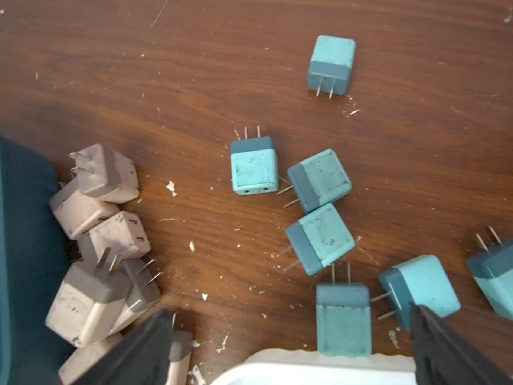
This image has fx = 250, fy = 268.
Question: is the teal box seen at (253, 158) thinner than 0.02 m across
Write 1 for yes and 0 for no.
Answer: 0

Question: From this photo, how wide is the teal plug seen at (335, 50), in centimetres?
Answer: 4.0 cm

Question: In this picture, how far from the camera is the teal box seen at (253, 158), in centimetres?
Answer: 23.0 cm

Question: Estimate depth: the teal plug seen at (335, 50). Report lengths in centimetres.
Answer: 23.9 cm

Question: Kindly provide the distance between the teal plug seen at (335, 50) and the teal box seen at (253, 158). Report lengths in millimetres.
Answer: 124 mm

